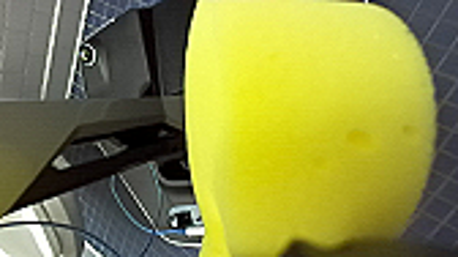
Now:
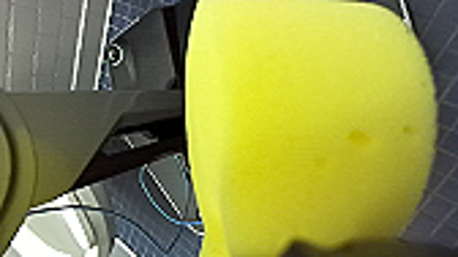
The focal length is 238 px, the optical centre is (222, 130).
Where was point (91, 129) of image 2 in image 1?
[40, 143]
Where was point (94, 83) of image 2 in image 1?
[67, 80]
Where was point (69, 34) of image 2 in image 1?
[41, 31]
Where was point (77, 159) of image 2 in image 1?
[22, 176]
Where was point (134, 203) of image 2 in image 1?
[108, 208]
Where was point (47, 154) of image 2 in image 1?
out of view
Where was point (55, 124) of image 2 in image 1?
out of view
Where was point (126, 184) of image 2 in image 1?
[99, 188]
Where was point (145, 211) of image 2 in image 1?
[119, 217]
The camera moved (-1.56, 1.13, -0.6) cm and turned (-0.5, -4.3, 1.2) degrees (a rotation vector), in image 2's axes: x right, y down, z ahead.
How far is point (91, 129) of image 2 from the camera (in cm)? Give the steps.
Match in image 1: (40, 143)
Lens distortion: small
With the camera's turn undone = (40, 143) rotated by (0.5, 4.3, -1.2) degrees = (67, 144)
Disparity in x = 67 - 91 = -24 px
Pixels from centre = 67 - 222 = -155 px
Depth = (focal length × move right - pixels from centre × move ahead) / disparity = (238 × (-1.56) - (-155) × (-0.6)) / (-24) = (-371.28 - 93) / (-24) = -464.28 / (-24) = 19.3 cm
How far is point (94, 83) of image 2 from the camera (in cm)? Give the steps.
Match in image 1: (67, 80)
Lens distortion: small
With the camera's turn undone = (67, 80) rotated by (0.5, 4.3, -1.2) degrees = (90, 83)
Disparity in x = 90 - 94 = -4 px, too small to triangulate
Estimated depth ≈ 112.6 cm
